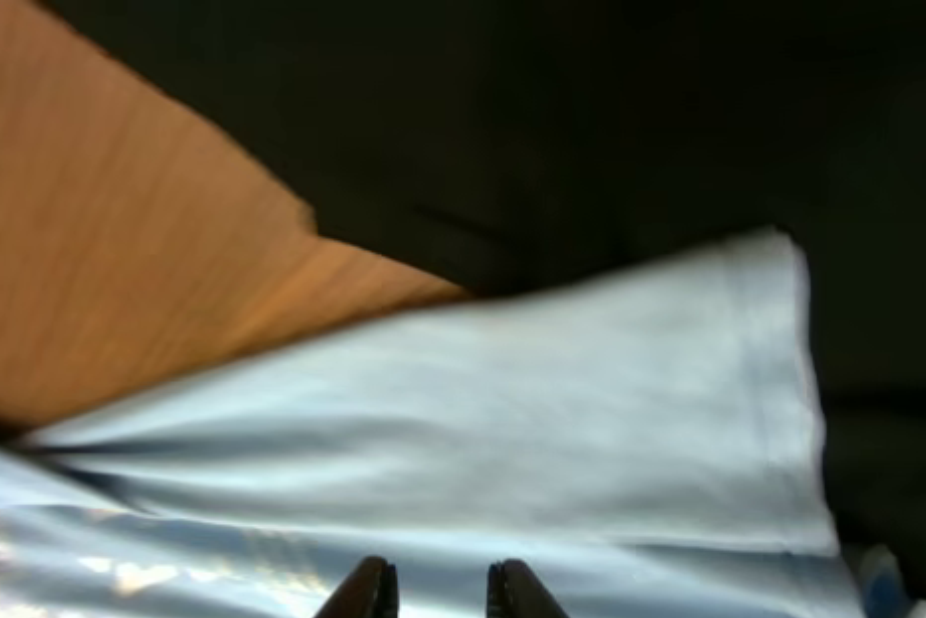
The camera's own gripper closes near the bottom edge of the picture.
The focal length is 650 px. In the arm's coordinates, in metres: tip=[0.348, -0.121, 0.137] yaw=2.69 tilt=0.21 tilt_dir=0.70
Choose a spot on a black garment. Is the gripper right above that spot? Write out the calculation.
Black garment: at (513, 140)
Spot straight below the gripper: (480, 215)
Error right in the picture ~ 0.010 m
Error up in the picture ~ 0.024 m
Picture right, in the arm's axes = (cos(yaw), sin(yaw)) = (cos(2.69), sin(2.69)) = (-0.900, 0.436)
Picture up, in the arm's axes = (-sin(yaw), cos(yaw)) = (-0.436, -0.900)
Move = error right * picture right + error up * picture up = 0.010 * (-0.900, 0.436) + 0.024 * (-0.436, -0.900) = (-0.019, -0.017) m
Target = tip + move = (0.348, -0.121) + (-0.019, -0.017) = (0.329, -0.138) m
Distance to move = sqrt((-0.019)**2 + (-0.017)**2) = 0.025 m
Lined up (within 0.02 m)? 0.025 >= 0.02, so no
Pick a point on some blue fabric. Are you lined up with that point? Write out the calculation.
Blue fabric: at (571, 430)
Spot straight below the gripper: (480, 215)
Error right in the picture ~ 0.038 m
Error up in the picture ~ -0.080 m
Picture right, in the arm's axes = (cos(yaw), sin(yaw)) = (cos(2.69), sin(2.69)) = (-0.900, 0.436)
Picture up, in the arm's axes = (-sin(yaw), cos(yaw)) = (-0.436, -0.900)
Move = error right * picture right + error up * picture up = 0.038 * (-0.900, 0.436) + (-0.080) * (-0.436, -0.900) = (0.001, 0.089) m
Target = tip + move = (0.348, -0.121) + (0.001, 0.089) = (0.349, -0.032) m
Distance to move = sqrt(0.001**2 + 0.089**2) = 0.089 m
Lined up (within 0.02 m)? 0.089 >= 0.02, so no
